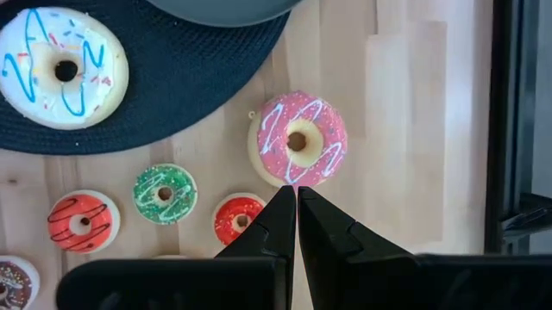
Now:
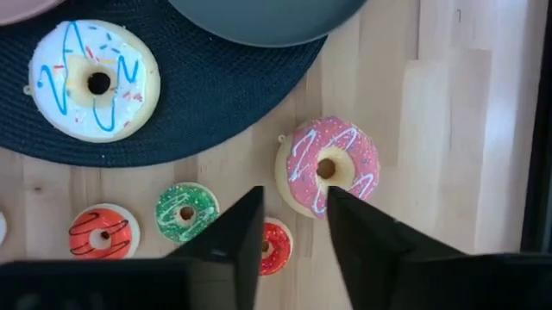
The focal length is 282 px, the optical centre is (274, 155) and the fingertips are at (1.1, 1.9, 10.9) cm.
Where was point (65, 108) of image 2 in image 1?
[33, 95]
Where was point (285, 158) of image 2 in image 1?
[255, 133]
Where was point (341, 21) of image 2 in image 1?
out of view
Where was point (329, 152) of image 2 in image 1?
[297, 125]
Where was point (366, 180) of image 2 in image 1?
[334, 149]
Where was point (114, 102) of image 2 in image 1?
[82, 87]
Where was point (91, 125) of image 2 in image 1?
[61, 111]
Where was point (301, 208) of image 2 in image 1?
[274, 180]
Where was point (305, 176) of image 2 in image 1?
[276, 149]
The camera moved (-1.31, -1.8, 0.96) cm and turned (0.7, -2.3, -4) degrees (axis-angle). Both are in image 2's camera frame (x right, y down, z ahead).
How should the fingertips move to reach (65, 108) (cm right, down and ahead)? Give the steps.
In image 1: (33, 95)
Lens distortion: small
Without the rotation = (33, 95) rotated by (-0.7, 2.3, 4) degrees = (57, 85)
Shift in y = 85 - 108 = -23 px
Pixels from centre = 85 - 155 = -70 px
Depth = (focal length * move down - pixels from centre * move ahead) / shift = (282 * (-1.8) - (-70) * 0.96) / (-23) = (-507.6 - (-67.2)) / (-23) = -440.4 / (-23) = 19.1 cm
Right of the camera ~ -14.3 cm
Down from the camera ~ -3.3 cm
Offset = (right, down, depth) - fingertips = (-14.3, -3.3, 19.1) - (1.1, 1.9, 10.9) = (-15.4, -5.2, 8.2) cm
Would closing now pinch that exact spot? no
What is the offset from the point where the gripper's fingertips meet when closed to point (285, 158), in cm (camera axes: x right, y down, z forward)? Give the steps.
In image 1: (255, 133)
Lens distortion: small
Without the rotation = (255, 133) rotated by (-0.7, 2.3, 4) degrees = (268, 136)
Shift in y = 136 - 158 = -22 px
Pixels from centre = 136 - 155 = -19 px
Depth = (focal length * move down - pixels from centre * move ahead) / shift = (282 * (-1.8) - (-19) * 0.96) / (-22) = (-507.6 - (-18.24)) / (-22) = -489.36 / (-22) = 22.2 cm
Right of the camera = (x - centre x) * depth / focal length = (285 - 274) * 22.2 / 282 = 0.9 cm
Down from the camera = (y - centre y) * depth / focal length = (158 - 155) * 22.2 / 282 = 0.2 cm
Offset = (right, down, depth) - fingertips = (0.9, 0.2, 22.2) - (1.1, 1.9, 10.9) = (-0.2, -1.7, 11.3) cm
Would closing now pinch that exact spot? no
